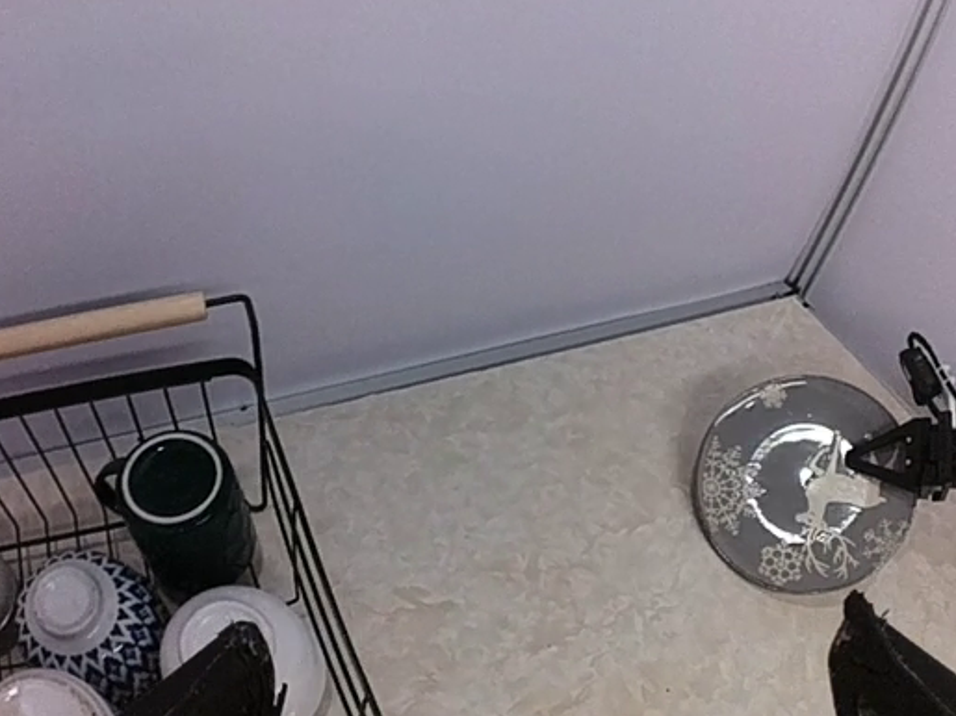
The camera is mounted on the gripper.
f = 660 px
the on-screen vertical direction for getting the white bowl at 219,607 to the dark green mug is up
The gripper backs away from the white bowl at 219,607 by moving to the right.
With respect to the fingertips, the dark green mug shows up on the left side of the frame.
